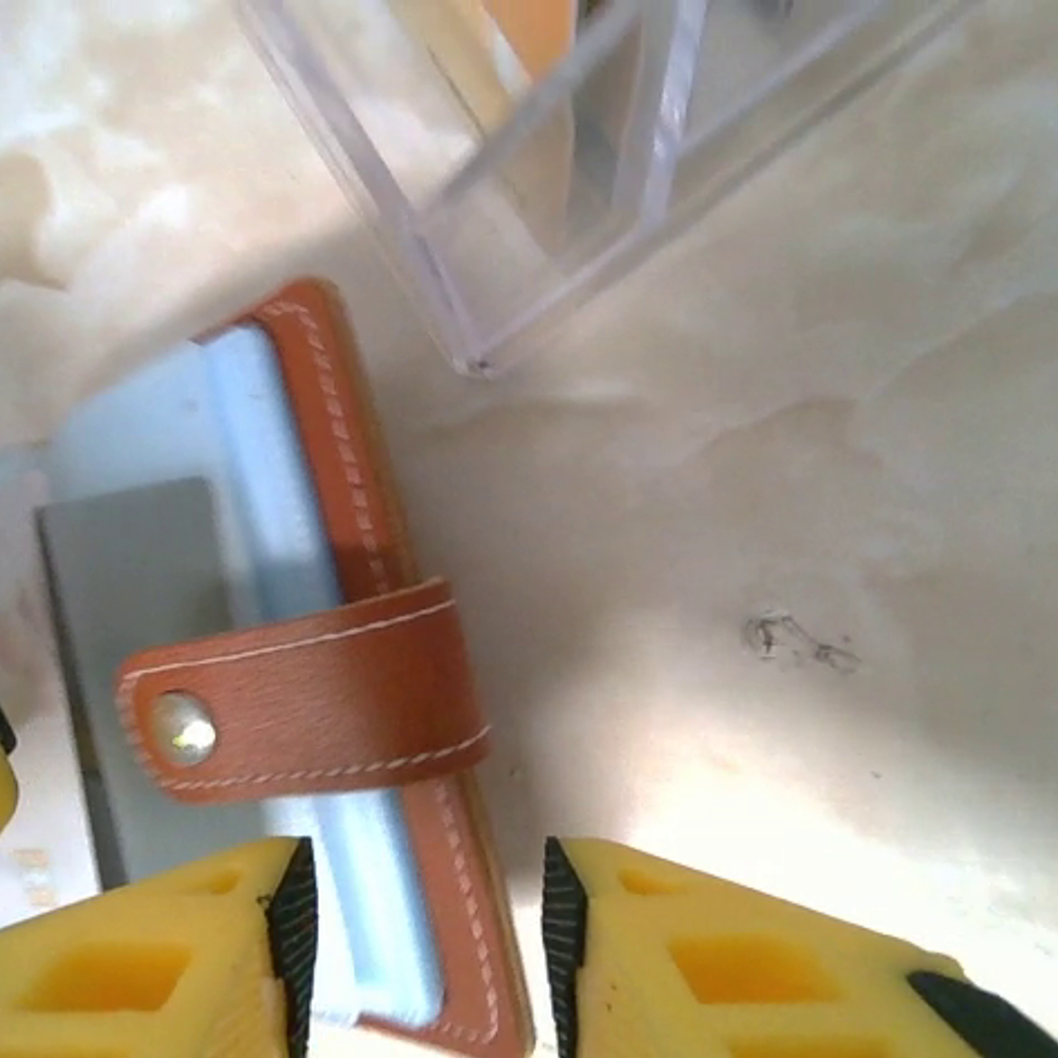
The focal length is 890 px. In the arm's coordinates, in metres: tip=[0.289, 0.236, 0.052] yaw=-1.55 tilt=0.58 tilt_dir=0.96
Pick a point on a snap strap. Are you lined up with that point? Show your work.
Snap strap: pixel (317, 718)
Where the gripper would land: (566, 754)
Error right in the image ≈ -0.018 m
Error up in the image ≈ 0.013 m
Image right, in the arm's axes = (cos(yaw), sin(yaw)) = (cos(-1.55), sin(-1.55)) = (0.021, -1.000)
Image up, in the arm's axes = (-sin(yaw), cos(yaw)) = (1.000, 0.021)
Move = error right * image right + error up * image up = -0.018 * (0.021, -1.000) + 0.013 * (1.000, 0.021) = (0.013, 0.018) m
Target = tip + move = (0.289, 0.236) + (0.013, 0.018) = (0.302, 0.254) m
Length of the move = sqrt(0.013^2 + 0.018^2) = 0.022 m
Lined up (within 0.02 m)? 0.022 >= 0.02, so no
